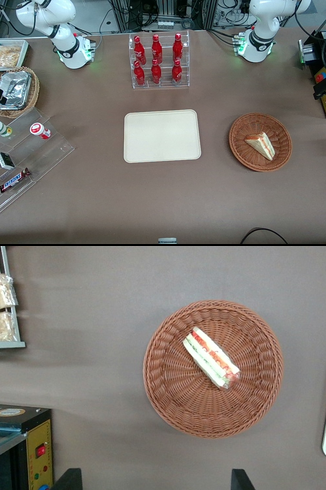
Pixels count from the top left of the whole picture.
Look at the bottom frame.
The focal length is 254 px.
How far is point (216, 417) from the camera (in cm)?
58.8
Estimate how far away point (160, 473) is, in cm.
64.5
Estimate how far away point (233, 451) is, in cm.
62.3
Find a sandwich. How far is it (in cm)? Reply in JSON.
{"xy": [210, 358], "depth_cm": 48.4}
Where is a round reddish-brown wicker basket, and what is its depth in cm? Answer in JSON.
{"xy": [169, 388], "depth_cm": 58.5}
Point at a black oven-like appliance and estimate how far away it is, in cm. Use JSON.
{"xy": [6, 453], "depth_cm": 49.5}
